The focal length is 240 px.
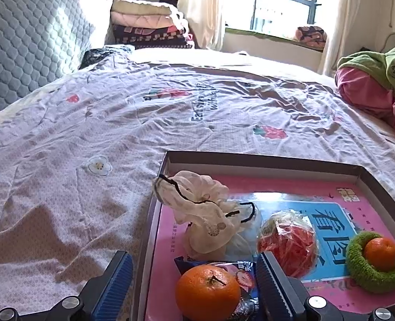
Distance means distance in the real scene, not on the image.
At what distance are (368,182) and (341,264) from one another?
0.17m

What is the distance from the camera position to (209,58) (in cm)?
117.6

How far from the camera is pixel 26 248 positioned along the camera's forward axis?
180 millimetres

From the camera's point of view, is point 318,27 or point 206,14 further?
point 318,27

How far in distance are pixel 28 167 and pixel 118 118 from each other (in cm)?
19.7

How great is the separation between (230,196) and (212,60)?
1.02 metres

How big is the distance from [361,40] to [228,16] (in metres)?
1.84

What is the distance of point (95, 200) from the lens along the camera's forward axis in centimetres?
25.0

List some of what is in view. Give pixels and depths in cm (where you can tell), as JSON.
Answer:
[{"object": "snack packet", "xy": [238, 310], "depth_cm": 12.9}, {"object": "white drawstring pouch", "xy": [200, 214], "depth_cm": 16.8}, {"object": "dark-rimmed tray", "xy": [277, 160], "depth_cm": 31.2}, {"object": "orange", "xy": [208, 293], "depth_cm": 11.4}, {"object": "green ring", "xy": [373, 271]}]

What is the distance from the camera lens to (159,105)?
502mm

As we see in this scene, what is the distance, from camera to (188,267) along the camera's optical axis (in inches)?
6.39

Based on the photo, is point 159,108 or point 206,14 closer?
point 159,108

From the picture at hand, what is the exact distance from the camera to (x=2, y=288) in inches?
5.29

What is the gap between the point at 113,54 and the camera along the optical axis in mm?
882

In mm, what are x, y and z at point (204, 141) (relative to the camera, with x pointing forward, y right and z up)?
(397, 12, 31)

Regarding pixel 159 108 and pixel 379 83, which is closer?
pixel 159 108

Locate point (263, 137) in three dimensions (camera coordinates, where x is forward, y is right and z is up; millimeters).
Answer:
(431, 122, 45)

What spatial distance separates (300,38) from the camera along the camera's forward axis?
245.6 centimetres
